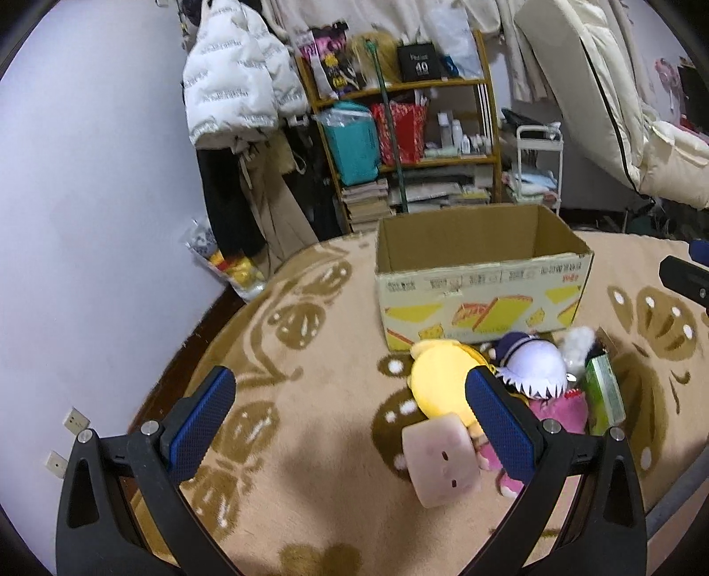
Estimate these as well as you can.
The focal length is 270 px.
In this image, the depth of the blanket at pixel <309, 398> is roughly 30.1cm.
The spot at pixel <233, 249> is at a depth of 102.2cm.
Of the pair the purple hat at pixel <531, 363> and the open cardboard box at pixel <482, 283>, the one farther out is the open cardboard box.
The camera's distance to the yellow plush at pixel <443, 377> comes out to 23.9cm.
The scene depth at the pale pink square plush at pixel <440, 461> is 16.9cm.
The spot at pixel <329, 345> lies at roughly 36.3cm from the camera.
From the viewpoint, the cluttered wooden shelf at pixel <399, 132> is farther than the magenta plush at pixel <558, 412> by approximately 73.6cm.
